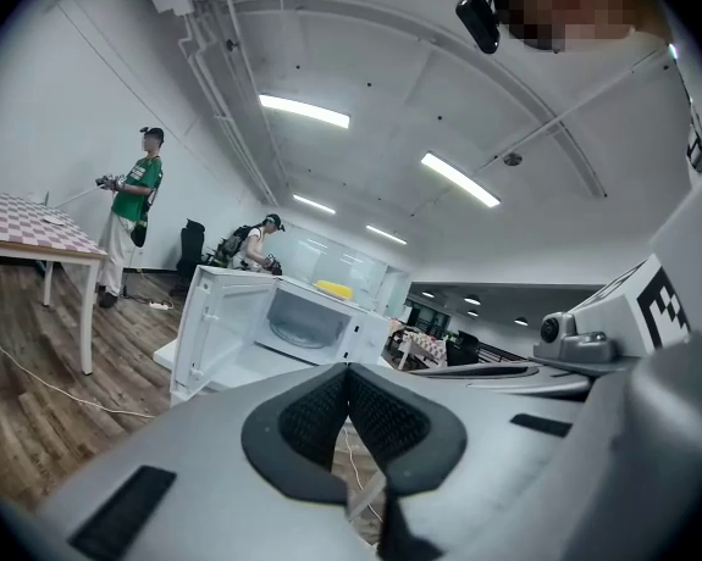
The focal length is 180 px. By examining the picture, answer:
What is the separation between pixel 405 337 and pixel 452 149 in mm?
3448

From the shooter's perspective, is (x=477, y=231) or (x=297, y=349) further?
(x=477, y=231)

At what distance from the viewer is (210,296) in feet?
0.784

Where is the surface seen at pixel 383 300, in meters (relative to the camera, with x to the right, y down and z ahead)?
(1.036, 0.636, 5.739)

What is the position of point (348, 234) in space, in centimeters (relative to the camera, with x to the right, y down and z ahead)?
(-7.5, -145.3, 573.0)

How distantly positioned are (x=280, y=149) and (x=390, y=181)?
2.922 metres

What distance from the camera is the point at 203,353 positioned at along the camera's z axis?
257mm

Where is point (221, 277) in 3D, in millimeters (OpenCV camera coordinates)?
(-204, -4, 256)

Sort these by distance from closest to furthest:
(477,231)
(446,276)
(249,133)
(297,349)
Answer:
1. (297,349)
2. (249,133)
3. (477,231)
4. (446,276)

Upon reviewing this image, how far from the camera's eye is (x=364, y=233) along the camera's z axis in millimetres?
5770

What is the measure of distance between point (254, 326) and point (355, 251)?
17.424 feet

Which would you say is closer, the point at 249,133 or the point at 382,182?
the point at 249,133

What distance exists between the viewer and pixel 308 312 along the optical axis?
2.767 ft

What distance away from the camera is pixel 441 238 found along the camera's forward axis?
5.052 meters

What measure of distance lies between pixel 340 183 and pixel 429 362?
5231 millimetres

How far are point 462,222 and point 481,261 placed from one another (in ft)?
4.414

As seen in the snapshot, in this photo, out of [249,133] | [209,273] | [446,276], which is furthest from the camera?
[446,276]

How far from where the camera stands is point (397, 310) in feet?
18.795

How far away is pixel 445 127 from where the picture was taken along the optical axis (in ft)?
6.678

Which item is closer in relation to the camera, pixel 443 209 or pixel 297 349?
pixel 297 349

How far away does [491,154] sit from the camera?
2.071 m

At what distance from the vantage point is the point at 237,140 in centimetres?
255.4

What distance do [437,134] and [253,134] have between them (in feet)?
11.946
